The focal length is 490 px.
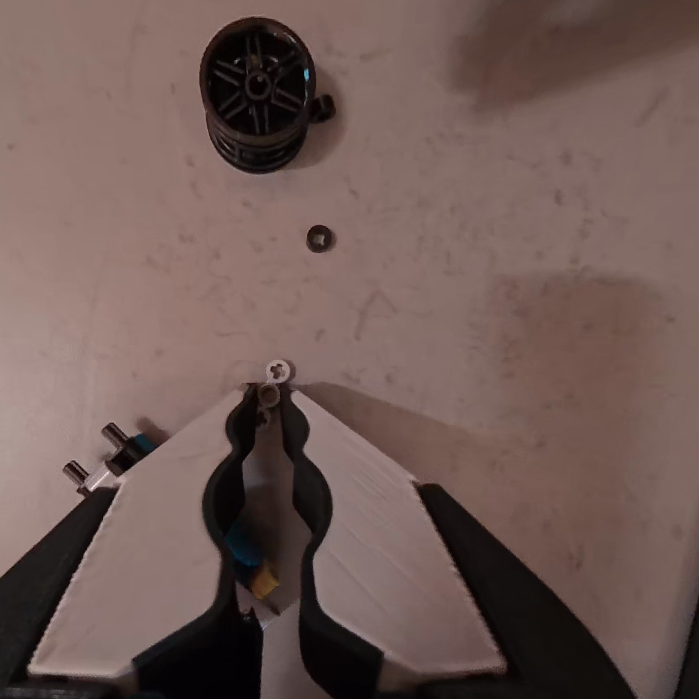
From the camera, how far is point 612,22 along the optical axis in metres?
0.18

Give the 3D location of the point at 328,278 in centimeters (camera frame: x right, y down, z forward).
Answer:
(-0.8, -2.0, 15.9)

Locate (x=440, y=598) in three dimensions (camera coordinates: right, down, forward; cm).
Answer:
(1.4, 3.8, 7.0)

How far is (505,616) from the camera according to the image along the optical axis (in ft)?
0.22

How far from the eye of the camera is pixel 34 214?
0.471 ft

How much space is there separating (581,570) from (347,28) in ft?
0.61

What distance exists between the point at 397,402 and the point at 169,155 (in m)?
0.10

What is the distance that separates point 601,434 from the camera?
172 millimetres

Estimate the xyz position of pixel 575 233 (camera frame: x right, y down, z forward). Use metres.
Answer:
(0.069, -0.033, 0.175)

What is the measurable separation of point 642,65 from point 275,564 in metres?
0.19

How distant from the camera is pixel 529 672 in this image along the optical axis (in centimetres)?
6.1

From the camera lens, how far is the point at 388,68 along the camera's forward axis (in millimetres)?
167

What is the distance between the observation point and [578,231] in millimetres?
175

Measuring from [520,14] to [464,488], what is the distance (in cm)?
14.4

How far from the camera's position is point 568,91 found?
0.18 meters

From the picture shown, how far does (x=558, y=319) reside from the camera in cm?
17.2
